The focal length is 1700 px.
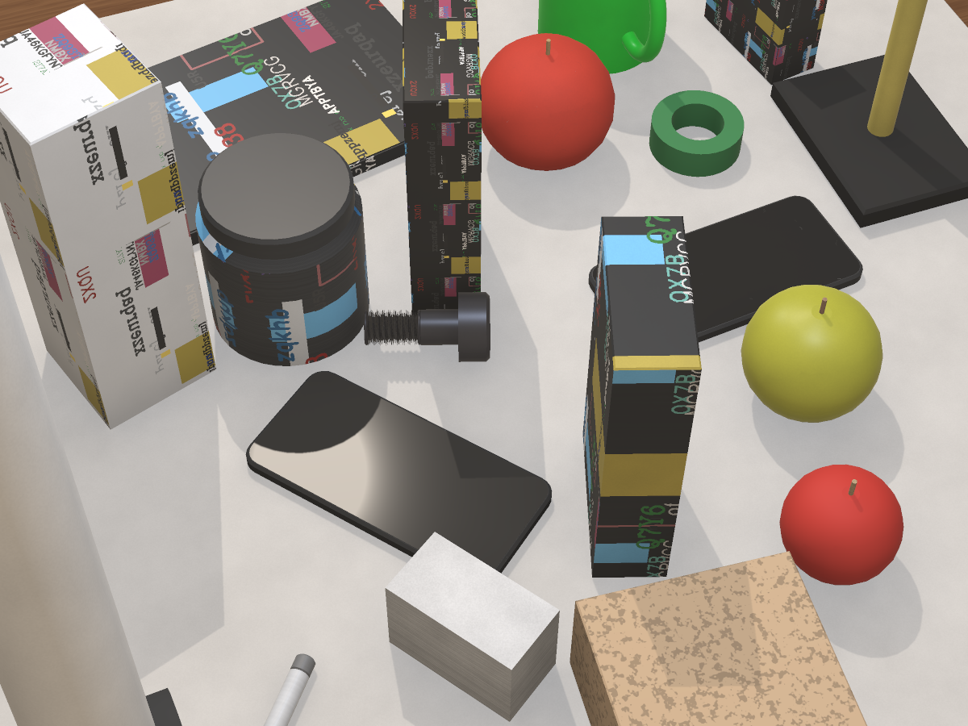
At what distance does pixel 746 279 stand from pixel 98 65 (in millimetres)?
387

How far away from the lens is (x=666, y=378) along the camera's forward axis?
2.371ft

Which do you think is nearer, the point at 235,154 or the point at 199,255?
the point at 235,154

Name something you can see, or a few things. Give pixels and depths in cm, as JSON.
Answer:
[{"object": "bolt", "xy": [439, 327], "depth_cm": 91.6}, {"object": "phone", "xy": [397, 473], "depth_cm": 87.8}]

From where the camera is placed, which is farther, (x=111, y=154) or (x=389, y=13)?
(x=389, y=13)

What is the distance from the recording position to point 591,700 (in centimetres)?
78.4

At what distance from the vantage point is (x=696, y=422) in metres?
0.910

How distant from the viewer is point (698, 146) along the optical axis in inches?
39.92

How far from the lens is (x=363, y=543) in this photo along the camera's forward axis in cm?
86.1

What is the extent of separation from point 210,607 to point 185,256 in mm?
176

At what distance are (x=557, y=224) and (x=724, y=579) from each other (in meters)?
0.292

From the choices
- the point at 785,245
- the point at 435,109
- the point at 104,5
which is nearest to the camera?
the point at 435,109

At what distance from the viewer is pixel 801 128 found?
3.400ft

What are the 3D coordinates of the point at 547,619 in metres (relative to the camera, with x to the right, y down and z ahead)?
(0.029, 0.117, 0.776)

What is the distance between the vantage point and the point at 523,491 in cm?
87.2

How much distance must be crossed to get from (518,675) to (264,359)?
0.812ft

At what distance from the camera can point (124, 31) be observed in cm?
110.5

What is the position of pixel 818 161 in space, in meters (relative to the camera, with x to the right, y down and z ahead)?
(0.202, -0.122, 1.026)
